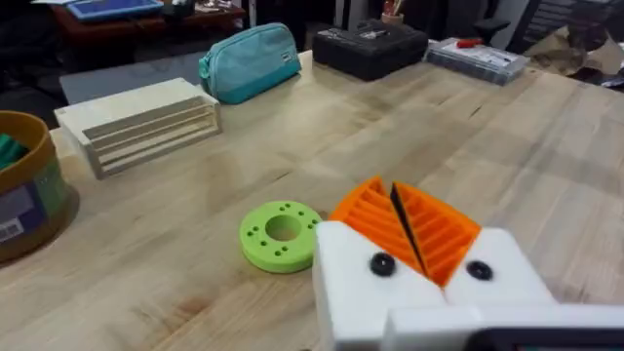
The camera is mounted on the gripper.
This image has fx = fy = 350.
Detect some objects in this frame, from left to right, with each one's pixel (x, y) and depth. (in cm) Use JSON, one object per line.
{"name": "black office chair", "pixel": [29, 39], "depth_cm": 193.9}
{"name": "brown cylindrical container", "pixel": [34, 203], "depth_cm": 32.7}
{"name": "wooden box", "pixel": [118, 133], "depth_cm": 45.8}
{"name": "teal pencil case", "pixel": [237, 68], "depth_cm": 60.9}
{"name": "green disc with holes", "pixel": [279, 236], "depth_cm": 38.0}
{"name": "black hard case", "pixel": [376, 49], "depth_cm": 70.9}
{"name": "brown cylindrical container", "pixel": [390, 19], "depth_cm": 91.2}
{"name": "red tool", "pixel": [473, 42], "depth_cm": 84.3}
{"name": "brown paper bag", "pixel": [554, 54], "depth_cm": 137.7}
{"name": "black office chair", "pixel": [586, 20], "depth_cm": 139.1}

